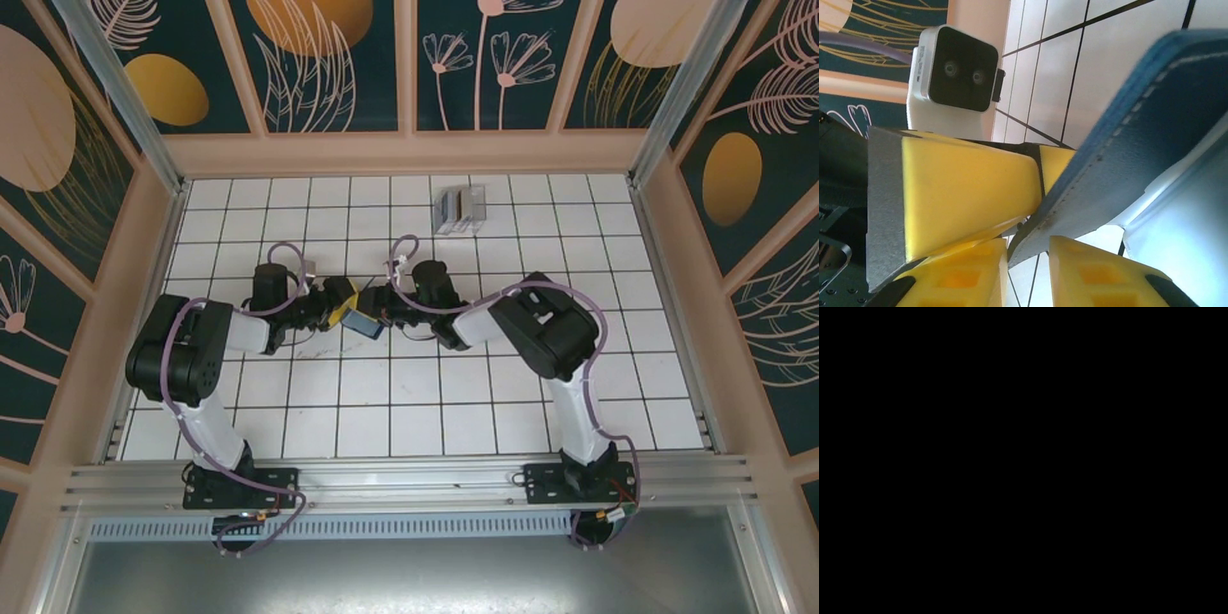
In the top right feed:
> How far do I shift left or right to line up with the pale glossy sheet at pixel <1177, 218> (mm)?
67 mm right
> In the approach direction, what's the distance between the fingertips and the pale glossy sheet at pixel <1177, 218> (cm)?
2.0 cm
